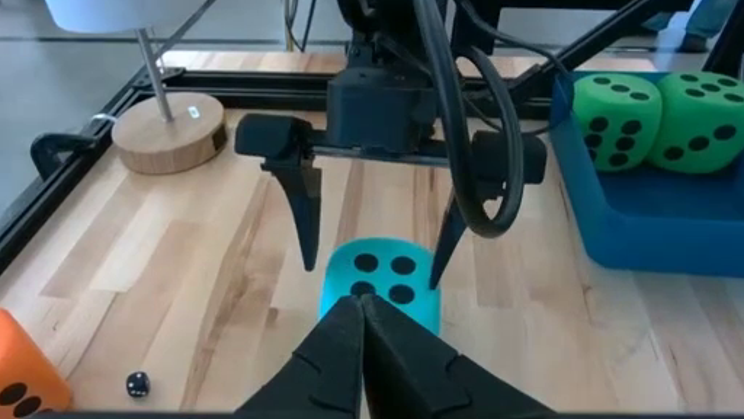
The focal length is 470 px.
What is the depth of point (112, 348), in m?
0.388
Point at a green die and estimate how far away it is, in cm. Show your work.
Location: (709, 102)
Edge pixels: (698, 173), (711, 73)
Size in the image = √((711 − 698)² + (173 − 73)²) = 101 px
Actual size ≈ 10.2 cm
Distance from the camera = focal length × actual size ÷ size in the image = 470 × 10.2 ÷ 101 = 47.5 cm
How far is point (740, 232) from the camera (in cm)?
35.9
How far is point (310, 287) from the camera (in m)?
0.422
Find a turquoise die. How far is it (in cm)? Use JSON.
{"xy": [379, 266], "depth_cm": 32.9}
